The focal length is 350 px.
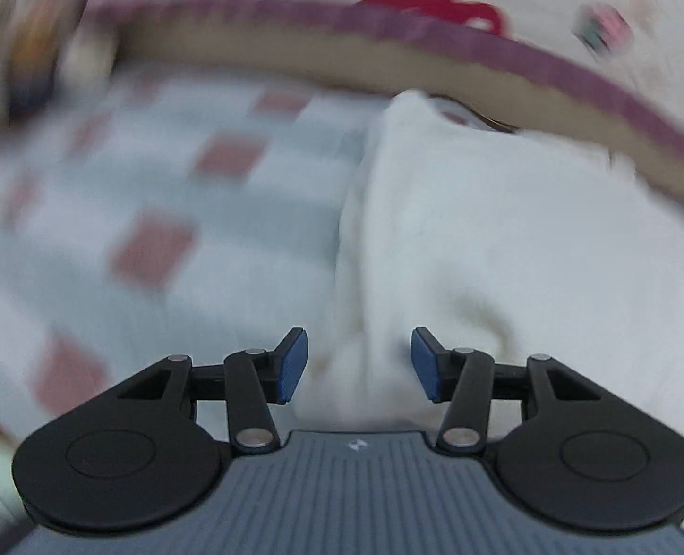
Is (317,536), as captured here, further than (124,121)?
No

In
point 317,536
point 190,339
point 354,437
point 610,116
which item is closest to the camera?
point 317,536

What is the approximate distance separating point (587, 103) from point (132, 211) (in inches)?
22.29

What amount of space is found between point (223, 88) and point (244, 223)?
284mm

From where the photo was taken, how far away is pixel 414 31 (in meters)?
0.364

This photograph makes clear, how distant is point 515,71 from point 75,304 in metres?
0.540

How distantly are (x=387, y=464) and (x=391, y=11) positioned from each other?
474 millimetres

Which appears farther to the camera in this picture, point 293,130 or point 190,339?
point 293,130

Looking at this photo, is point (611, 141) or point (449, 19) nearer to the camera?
point (449, 19)

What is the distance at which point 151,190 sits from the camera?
29.2 cm

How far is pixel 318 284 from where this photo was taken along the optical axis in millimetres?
247

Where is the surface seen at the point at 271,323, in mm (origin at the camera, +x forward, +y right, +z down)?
(224, -45, 30)

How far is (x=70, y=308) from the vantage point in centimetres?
20.8

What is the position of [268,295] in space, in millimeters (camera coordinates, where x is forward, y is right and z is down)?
(237, -50, 12)

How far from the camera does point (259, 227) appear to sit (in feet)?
0.899

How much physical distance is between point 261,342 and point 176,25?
541 millimetres

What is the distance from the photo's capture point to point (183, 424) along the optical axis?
0.064 m

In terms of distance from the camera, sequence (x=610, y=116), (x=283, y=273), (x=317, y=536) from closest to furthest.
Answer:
(x=317, y=536) < (x=283, y=273) < (x=610, y=116)

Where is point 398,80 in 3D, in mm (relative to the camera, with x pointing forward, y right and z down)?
(431, 77, -271)

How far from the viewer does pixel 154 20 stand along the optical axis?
41.4 centimetres

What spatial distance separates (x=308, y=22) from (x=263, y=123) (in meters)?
0.175

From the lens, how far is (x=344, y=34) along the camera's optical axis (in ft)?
1.300

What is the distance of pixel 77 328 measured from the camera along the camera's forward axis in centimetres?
20.0
